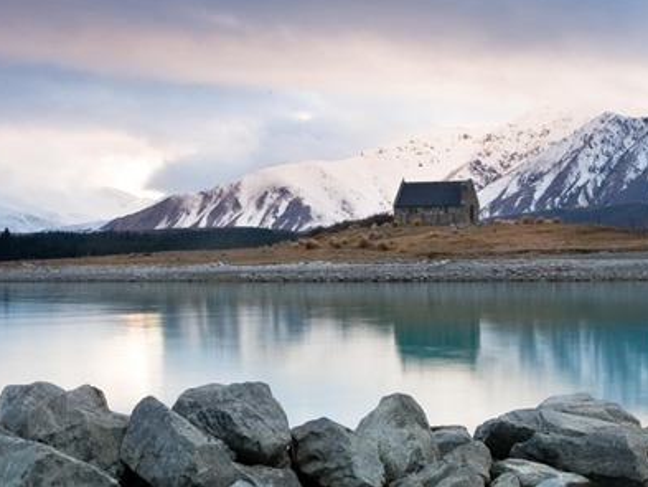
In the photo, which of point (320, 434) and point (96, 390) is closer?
point (320, 434)

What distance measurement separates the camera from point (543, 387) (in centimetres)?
2090

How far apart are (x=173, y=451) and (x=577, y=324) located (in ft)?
81.4

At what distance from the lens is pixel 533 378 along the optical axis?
2206 centimetres

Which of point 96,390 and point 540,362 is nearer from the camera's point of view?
point 96,390

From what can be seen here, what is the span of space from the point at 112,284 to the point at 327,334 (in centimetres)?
4205

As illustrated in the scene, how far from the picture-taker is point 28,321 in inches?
1632

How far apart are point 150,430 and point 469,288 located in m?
45.1

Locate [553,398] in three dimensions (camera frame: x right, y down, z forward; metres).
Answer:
(3.21, 2.17, 15.31)

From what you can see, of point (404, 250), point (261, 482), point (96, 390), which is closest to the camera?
point (261, 482)

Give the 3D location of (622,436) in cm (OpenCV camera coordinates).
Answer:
(339, 219, 1243)

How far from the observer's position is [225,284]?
67236 mm

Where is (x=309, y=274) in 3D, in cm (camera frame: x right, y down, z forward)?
(-92, 194, 6756)

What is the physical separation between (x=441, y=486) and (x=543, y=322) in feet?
78.2

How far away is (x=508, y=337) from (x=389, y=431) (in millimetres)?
18162

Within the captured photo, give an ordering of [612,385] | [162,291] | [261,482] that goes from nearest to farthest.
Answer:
[261,482] → [612,385] → [162,291]

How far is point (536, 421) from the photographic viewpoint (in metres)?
13.3

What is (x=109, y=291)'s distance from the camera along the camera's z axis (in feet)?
209

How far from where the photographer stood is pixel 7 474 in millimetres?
9915

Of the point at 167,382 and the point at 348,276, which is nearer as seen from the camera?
the point at 167,382

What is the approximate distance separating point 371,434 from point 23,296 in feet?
167

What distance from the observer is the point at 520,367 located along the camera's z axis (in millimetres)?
23885

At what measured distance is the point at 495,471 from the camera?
12.3m
